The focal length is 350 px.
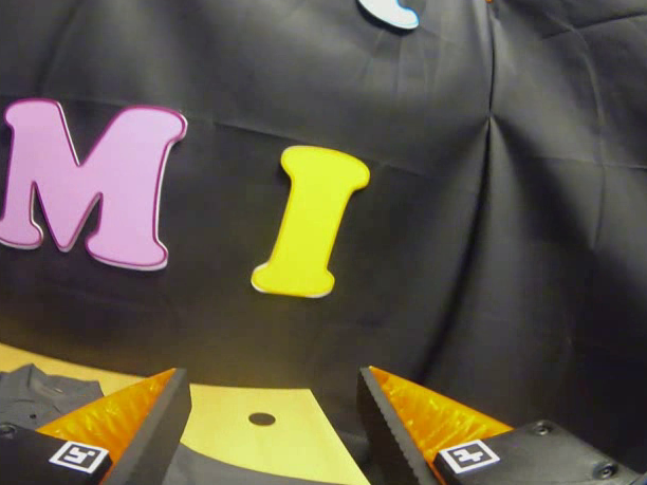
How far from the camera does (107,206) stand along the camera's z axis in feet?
1.546

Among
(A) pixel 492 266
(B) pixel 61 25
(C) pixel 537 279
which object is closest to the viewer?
(B) pixel 61 25

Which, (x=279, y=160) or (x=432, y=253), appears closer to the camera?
(x=279, y=160)

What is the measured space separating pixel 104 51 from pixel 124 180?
0.900 ft

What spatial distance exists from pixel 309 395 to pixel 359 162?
0.587 m

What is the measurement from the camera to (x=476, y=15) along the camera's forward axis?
2.267ft

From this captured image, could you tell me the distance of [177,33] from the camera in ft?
1.470

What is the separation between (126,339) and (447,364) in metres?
0.688

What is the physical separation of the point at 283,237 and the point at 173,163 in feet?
0.783

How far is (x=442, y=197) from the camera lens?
68.8cm

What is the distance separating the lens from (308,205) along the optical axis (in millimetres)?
590

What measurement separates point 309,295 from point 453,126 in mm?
514

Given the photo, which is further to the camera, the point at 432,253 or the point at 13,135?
the point at 432,253

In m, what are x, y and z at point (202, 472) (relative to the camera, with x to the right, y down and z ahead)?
(-0.168, 0.415, 0.387)

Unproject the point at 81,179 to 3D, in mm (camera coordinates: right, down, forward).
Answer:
(-391, -116, 441)

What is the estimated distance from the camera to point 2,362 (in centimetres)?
43.4

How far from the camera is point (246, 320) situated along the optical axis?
634mm

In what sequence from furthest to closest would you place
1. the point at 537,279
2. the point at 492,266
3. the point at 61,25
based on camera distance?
the point at 492,266, the point at 537,279, the point at 61,25

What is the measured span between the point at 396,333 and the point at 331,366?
173 millimetres

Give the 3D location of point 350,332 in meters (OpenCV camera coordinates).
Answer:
(0.064, 0.225, 0.726)

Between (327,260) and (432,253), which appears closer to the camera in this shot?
(327,260)

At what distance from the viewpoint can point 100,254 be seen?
1.614 ft

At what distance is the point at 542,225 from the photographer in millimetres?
584
